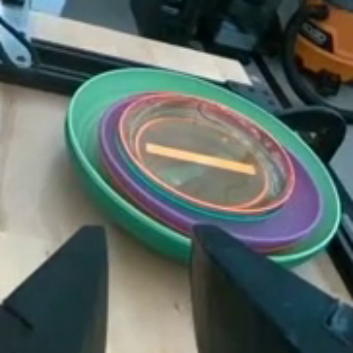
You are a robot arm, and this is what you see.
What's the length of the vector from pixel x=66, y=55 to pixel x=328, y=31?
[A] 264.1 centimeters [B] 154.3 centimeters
[A] 264.1 centimeters
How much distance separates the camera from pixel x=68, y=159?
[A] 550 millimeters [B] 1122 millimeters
[A] 550 millimeters
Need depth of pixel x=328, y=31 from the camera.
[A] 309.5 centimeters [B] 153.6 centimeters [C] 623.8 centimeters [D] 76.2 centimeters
[A] 309.5 centimeters
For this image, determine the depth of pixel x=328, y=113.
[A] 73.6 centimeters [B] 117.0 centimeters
[A] 73.6 centimeters
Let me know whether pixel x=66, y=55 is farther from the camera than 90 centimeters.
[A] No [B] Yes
[A] No
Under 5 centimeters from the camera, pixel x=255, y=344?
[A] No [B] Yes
[A] No
